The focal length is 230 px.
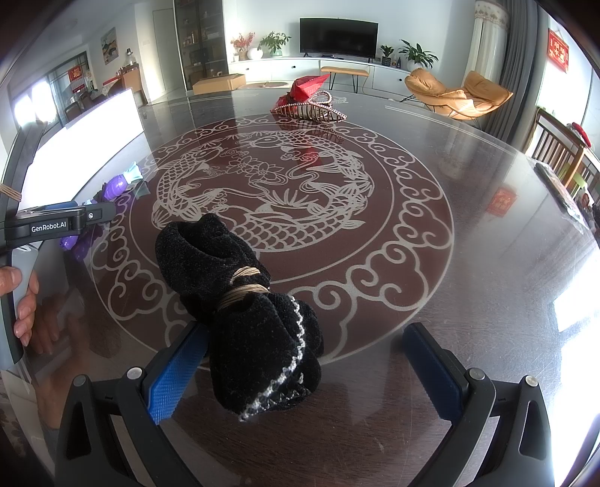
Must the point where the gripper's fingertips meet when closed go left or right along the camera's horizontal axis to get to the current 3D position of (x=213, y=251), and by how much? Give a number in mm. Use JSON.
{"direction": "left", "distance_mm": 44}

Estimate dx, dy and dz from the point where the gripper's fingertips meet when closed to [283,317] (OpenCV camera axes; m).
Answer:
(-0.009, -0.013, -0.040)

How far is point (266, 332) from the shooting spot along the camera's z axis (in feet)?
0.27

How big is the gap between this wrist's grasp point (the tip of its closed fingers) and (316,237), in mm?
57

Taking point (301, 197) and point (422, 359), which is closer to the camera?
point (422, 359)

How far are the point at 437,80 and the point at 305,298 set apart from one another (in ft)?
7.76

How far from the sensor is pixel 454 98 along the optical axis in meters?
1.08

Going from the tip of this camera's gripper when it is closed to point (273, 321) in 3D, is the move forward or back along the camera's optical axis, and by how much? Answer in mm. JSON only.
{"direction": "back", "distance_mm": 46}

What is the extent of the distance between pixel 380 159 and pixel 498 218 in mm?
146

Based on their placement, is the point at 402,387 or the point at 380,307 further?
the point at 380,307

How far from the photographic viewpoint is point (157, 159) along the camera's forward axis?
239mm

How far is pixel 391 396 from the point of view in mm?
96

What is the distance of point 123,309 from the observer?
121mm

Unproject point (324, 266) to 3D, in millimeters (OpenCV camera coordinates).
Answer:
(13, 6, 143)

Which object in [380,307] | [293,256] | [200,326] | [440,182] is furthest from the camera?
[440,182]

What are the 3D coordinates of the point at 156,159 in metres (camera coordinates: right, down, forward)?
(-0.192, -0.127, 0.238)

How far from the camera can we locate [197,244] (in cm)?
10.6

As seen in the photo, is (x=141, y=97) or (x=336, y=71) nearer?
(x=336, y=71)

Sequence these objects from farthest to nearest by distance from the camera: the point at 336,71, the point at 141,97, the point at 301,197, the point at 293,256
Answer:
the point at 141,97 → the point at 336,71 → the point at 301,197 → the point at 293,256

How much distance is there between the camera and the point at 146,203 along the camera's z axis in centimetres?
18.4

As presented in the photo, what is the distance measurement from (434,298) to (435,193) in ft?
0.38

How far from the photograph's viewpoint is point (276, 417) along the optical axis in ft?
0.30

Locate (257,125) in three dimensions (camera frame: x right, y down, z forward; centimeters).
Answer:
(-6.3, -18.0, 27.6)

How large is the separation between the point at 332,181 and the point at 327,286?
4.05 inches

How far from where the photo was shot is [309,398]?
0.320ft

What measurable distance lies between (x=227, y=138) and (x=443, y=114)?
70.65 inches

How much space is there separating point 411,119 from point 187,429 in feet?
1.55
